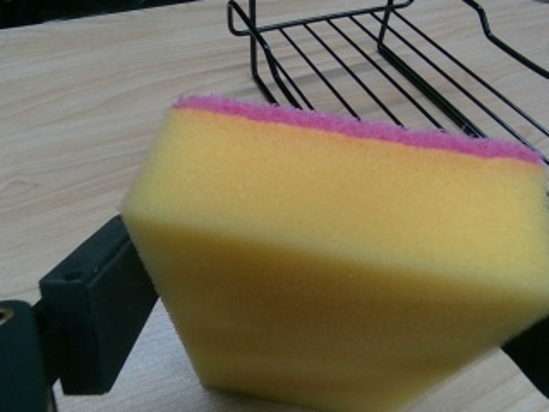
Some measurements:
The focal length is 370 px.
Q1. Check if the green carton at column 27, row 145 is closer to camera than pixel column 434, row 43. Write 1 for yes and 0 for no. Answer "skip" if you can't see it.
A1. skip

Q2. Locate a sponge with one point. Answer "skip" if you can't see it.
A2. column 345, row 258

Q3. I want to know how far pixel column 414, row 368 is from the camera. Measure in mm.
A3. about 74 millimetres

